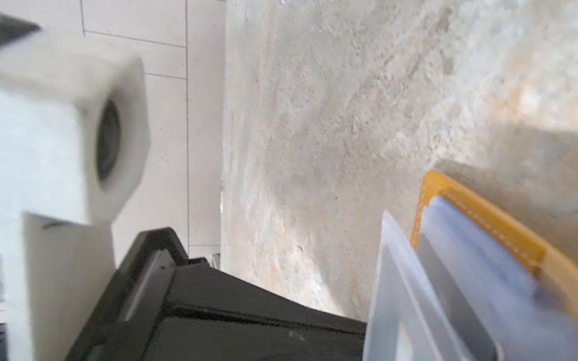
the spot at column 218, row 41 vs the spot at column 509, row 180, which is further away The spot at column 218, row 41.
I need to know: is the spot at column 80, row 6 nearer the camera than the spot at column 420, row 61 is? No.
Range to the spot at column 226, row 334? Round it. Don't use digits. Five inches.
